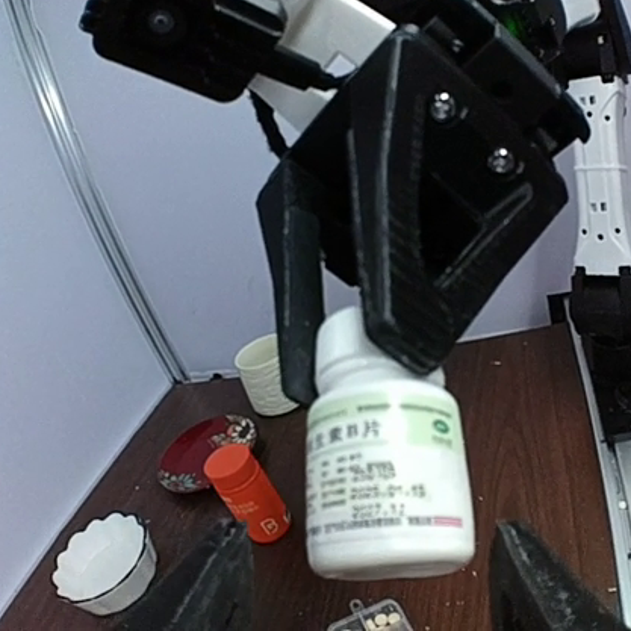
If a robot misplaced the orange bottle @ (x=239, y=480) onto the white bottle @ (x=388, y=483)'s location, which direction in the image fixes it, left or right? left
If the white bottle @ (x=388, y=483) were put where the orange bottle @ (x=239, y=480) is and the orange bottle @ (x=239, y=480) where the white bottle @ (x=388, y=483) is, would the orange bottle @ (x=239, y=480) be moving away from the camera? no
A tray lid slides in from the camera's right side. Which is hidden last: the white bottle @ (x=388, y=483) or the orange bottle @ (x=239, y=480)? the orange bottle
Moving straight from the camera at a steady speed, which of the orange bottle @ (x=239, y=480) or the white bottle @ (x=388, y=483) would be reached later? the orange bottle
